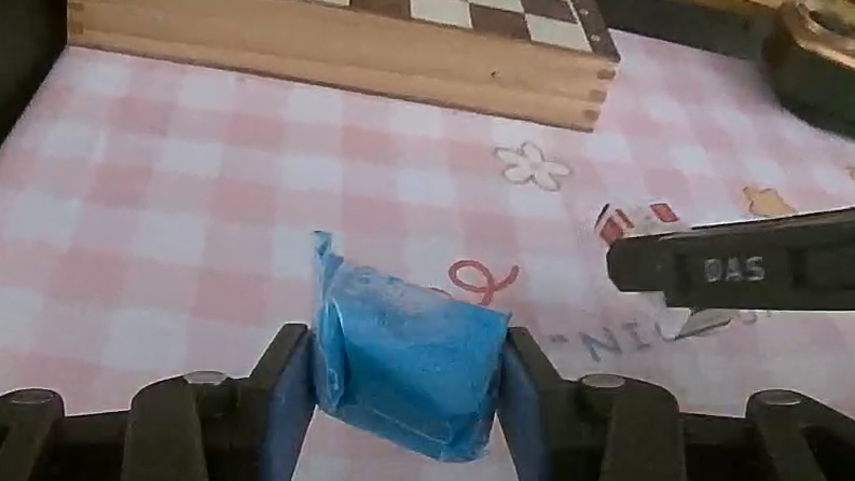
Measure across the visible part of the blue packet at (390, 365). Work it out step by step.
Physical size ≈ 2.8 cm
Edge pixels: (361, 429), (426, 287)
Size in the image = sqrt((426 - 361)^2 + (429 - 287)^2) = 156 px
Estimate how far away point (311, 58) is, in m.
0.395
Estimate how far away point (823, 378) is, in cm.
30.7
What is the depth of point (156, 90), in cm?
37.5
